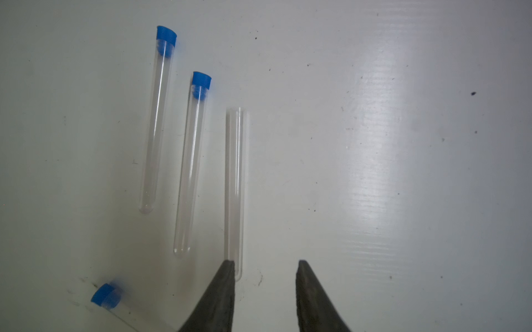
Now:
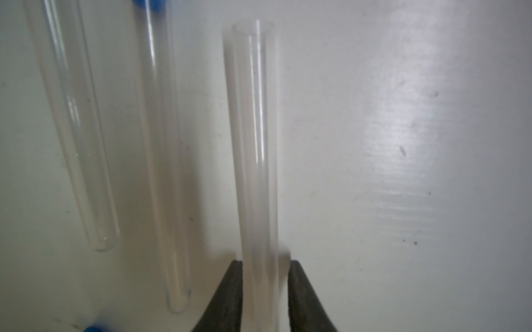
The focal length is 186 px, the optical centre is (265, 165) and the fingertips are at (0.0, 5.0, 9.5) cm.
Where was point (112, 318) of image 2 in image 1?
[124, 279]
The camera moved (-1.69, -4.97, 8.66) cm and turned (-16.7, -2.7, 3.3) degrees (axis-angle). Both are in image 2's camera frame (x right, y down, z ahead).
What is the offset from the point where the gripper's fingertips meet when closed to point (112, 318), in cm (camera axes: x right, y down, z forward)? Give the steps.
Same point in image 1: (124, 279)
Lens distortion: small
Without the rotation = (124, 279) rotated by (16.7, 2.7, -3.3) degrees = (157, 218)
Shift in y = 218 - 318 = -100 px
Pixels from centre = 218 - 165 = 53 px
Depth = (focal length * move down - pixels from centre * move ahead) / shift = (186 * (-4.97) - 53 * 8.66) / (-100) = (-924.42 - 458.98) / (-100) = -1383.4 / (-100) = 13.8 cm
Right of the camera: about -11.4 cm
Down from the camera: about 10.7 cm
From the fingertips = (right, down, depth) - fingertips = (-11.4, 10.7, 13.8) - (0.0, 5.0, 9.5) = (-11.4, 5.7, 4.3) cm
Between the fingers? no
